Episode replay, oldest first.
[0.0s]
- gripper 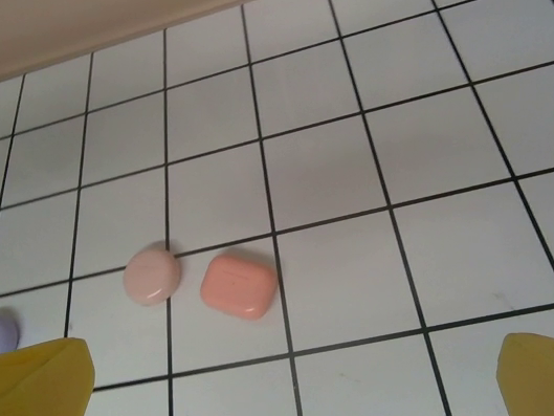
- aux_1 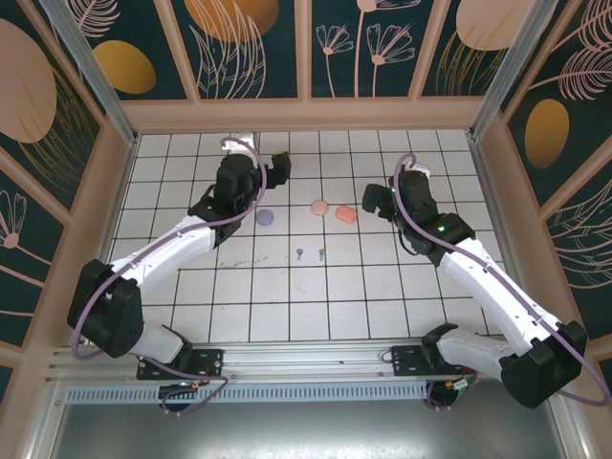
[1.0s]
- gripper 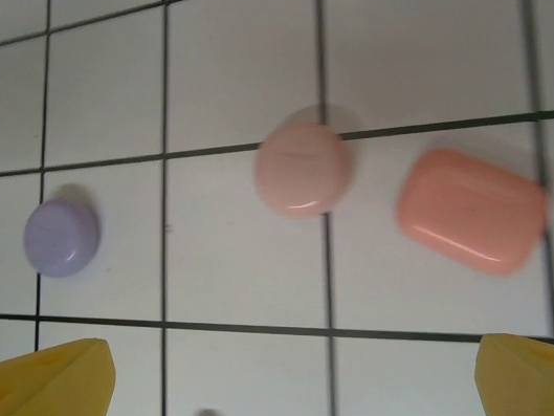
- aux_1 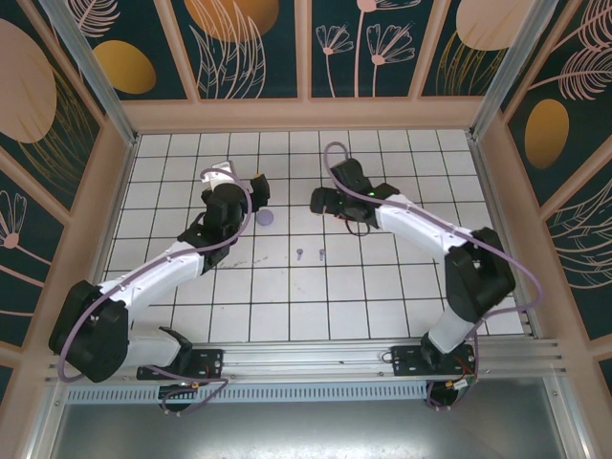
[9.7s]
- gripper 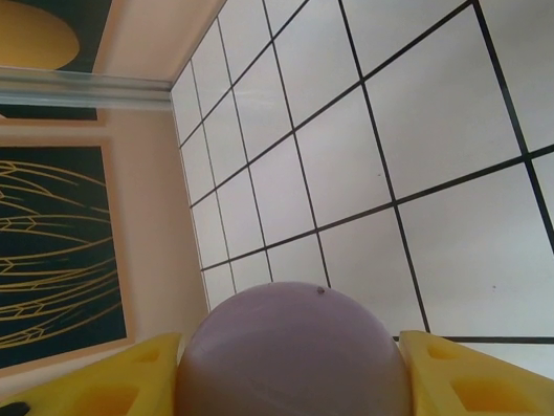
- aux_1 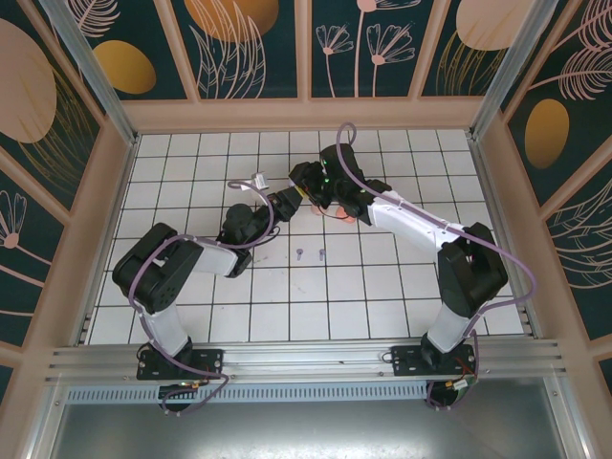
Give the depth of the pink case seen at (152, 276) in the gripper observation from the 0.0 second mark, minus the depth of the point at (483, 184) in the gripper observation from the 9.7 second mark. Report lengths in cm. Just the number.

10.0

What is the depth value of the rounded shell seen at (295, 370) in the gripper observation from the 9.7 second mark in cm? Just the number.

7.8

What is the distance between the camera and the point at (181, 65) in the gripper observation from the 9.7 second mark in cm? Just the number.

64.7

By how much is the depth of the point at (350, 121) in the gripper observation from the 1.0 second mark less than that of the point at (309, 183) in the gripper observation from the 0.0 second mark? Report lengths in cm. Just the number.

15.3

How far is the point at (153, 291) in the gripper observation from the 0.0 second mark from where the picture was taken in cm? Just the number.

34.3

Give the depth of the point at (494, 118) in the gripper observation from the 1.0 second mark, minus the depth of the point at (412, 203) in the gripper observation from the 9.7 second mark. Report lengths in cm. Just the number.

-10.3

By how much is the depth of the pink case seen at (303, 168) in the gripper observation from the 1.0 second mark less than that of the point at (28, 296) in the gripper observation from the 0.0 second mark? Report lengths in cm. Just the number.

19.4

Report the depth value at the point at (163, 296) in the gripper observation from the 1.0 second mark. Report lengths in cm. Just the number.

24.5

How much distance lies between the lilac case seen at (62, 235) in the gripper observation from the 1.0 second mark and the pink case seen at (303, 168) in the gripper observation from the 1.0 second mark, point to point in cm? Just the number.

15.7

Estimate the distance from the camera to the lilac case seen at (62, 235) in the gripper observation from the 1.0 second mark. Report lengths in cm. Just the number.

25.3

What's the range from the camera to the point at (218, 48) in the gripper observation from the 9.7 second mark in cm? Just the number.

52.6

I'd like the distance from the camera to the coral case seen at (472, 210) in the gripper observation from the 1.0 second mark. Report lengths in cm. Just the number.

17.2

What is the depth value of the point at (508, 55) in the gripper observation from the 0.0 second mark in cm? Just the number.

37.1

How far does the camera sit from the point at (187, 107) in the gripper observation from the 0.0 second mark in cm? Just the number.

44.3

